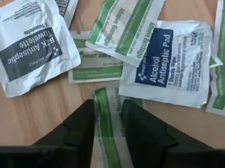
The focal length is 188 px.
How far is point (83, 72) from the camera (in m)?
0.11
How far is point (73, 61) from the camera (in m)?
0.11
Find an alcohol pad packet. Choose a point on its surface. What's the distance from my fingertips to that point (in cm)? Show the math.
Where the fingertips would meet: at (111, 112), depth: about 11.0 cm
Alcohol pad packet: at (168, 61), depth: about 10.8 cm
Forward = object depth - fingertip depth = 10.8 - 11.0 = -0.2 cm
Right of the fingertips: about 3.3 cm
Down from the fingertips: about -3.0 cm
Total distance = sqrt(forward^2 + right^2 + down^2) = sqrt((-0.2)^2 + 3.3^2 + (-3.0)^2) = 4.5 cm
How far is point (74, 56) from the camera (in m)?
0.11
